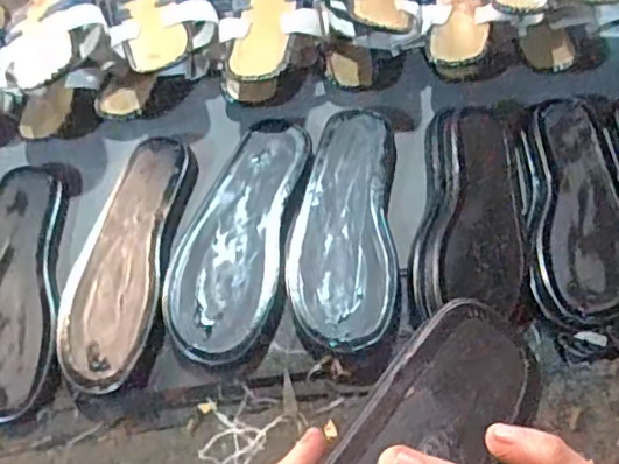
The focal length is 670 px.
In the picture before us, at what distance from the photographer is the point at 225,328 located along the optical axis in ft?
1.962

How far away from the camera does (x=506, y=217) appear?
0.649 metres

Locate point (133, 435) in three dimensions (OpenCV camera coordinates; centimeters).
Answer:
(-15.5, 17.9, 60.4)

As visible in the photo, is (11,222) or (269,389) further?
(11,222)

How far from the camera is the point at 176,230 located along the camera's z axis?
647 millimetres

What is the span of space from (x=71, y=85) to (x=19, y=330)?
0.271m

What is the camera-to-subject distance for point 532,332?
24.50 inches

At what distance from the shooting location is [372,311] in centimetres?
59.7

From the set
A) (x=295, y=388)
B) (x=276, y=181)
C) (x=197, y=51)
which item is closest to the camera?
(x=295, y=388)

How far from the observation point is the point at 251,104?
745mm

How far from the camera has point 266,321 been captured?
612 millimetres

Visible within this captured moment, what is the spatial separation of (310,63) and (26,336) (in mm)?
415

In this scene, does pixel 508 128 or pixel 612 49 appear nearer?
pixel 508 128

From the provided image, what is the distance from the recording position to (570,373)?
61.0 centimetres

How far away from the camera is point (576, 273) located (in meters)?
0.616

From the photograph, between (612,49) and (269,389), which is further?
(612,49)

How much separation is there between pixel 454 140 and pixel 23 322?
450 millimetres

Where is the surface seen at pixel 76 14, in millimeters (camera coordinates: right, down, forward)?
(-240, -225, 712)

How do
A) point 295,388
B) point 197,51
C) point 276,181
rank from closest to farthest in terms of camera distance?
point 295,388 < point 276,181 < point 197,51

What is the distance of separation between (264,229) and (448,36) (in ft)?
0.951

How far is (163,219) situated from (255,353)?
15.8 cm

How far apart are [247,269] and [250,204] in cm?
6.9

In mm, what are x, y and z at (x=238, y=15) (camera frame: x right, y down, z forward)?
(-76, -232, 727)
